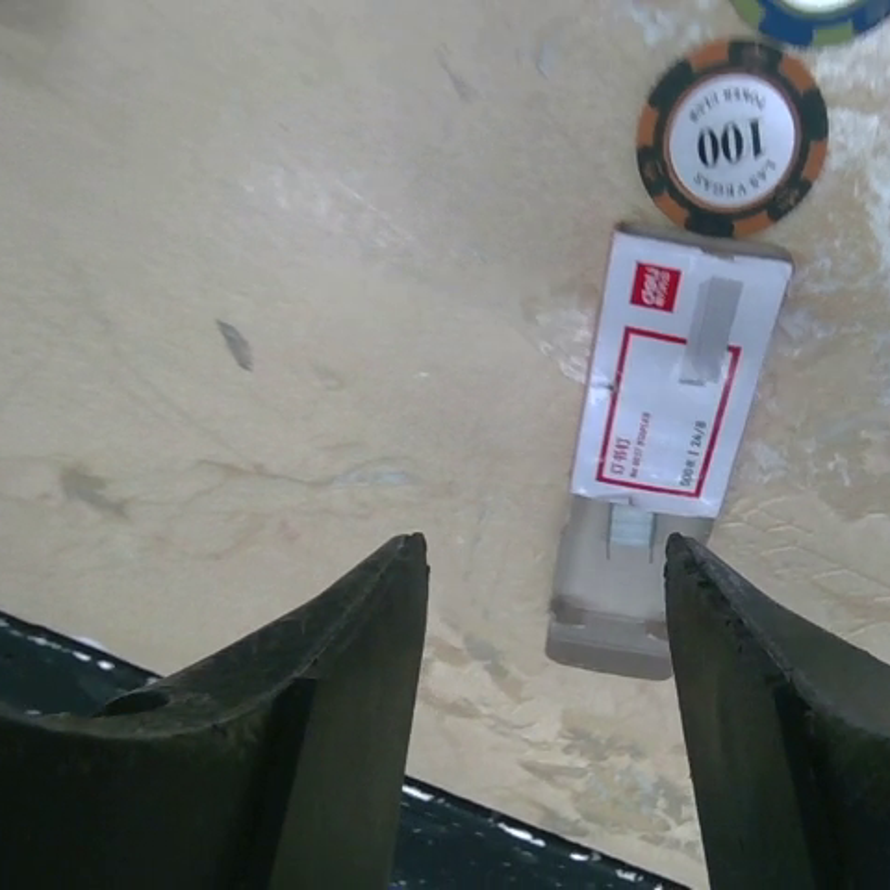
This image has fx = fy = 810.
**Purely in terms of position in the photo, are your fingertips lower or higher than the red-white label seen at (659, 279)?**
Lower.

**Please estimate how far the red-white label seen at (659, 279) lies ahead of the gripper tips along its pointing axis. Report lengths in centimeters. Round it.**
7 centimeters.

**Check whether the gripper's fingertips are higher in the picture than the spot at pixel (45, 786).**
Yes.

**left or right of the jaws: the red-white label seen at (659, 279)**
Right.

